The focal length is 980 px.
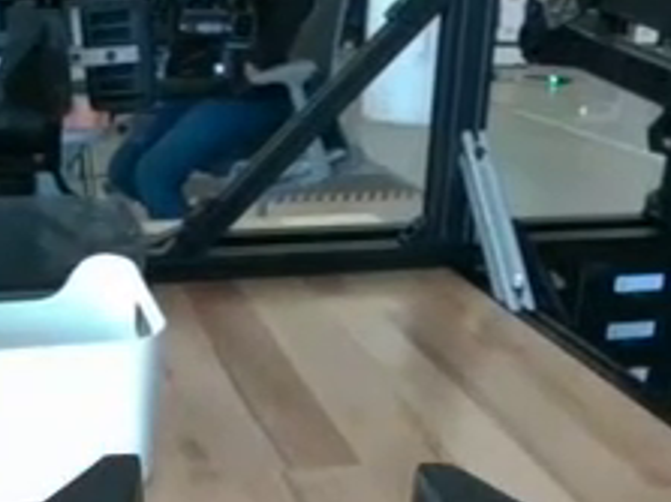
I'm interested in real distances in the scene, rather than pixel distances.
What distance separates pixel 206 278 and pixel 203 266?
0.035ft

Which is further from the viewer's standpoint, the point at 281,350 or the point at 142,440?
the point at 281,350

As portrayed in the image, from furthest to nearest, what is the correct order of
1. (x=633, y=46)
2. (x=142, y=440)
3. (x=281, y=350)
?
(x=633, y=46) → (x=281, y=350) → (x=142, y=440)

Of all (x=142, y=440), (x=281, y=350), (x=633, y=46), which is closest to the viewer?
(x=142, y=440)

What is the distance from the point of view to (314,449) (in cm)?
50.5

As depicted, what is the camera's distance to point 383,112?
0.825m

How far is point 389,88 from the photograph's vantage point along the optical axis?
81.8cm

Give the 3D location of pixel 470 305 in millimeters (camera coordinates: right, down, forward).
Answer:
(97, 41, 737)

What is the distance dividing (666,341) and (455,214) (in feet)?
0.768

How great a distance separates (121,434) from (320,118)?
36.9 cm

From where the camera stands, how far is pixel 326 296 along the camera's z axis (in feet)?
2.431

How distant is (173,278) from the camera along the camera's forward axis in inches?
29.52

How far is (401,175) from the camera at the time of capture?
0.851 metres

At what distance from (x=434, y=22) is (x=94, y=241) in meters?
0.323

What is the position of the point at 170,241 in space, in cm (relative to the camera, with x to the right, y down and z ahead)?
(-12.8, -0.6, 74.3)

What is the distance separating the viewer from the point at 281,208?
82.6 centimetres

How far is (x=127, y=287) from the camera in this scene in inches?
20.52

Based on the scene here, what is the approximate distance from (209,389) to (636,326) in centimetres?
45.7

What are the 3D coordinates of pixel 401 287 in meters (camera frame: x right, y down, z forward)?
(0.049, 0.029, 0.775)

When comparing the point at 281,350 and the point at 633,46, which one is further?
the point at 633,46

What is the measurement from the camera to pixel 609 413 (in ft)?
1.870

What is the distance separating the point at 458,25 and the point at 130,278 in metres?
0.365
